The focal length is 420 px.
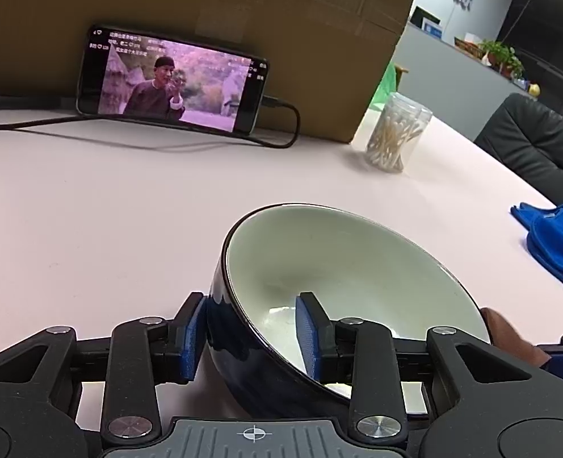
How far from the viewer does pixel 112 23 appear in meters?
0.293

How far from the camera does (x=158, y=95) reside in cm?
33.1

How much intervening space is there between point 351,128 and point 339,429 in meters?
0.442

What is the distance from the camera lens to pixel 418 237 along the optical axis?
34.5 cm

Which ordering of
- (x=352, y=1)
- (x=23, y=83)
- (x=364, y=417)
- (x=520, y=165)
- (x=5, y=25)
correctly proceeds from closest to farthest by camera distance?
(x=364, y=417)
(x=5, y=25)
(x=23, y=83)
(x=352, y=1)
(x=520, y=165)

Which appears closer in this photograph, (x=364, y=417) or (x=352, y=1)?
(x=364, y=417)

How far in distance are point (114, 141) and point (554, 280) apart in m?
0.443

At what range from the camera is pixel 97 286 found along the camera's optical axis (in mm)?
176

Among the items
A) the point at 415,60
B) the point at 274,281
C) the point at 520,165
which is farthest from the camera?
the point at 415,60

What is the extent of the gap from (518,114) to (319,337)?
2.154m

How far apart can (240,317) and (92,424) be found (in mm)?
61

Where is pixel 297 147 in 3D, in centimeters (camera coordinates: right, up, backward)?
(1.6, 8.1, -41.9)

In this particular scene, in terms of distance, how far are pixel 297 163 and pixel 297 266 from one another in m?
0.210

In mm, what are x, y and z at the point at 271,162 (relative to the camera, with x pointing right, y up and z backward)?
(-9, 57, -360)

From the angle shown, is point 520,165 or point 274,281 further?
point 520,165

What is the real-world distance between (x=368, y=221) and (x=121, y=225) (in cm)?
12.8

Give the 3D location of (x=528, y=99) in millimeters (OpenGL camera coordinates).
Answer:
(1242, 618, -1784)

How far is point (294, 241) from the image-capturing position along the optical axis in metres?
0.184

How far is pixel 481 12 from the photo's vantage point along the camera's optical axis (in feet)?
15.512

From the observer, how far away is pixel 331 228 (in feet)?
0.617

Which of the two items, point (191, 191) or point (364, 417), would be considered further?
point (191, 191)

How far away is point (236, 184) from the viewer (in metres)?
0.305

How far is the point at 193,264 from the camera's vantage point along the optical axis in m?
0.213
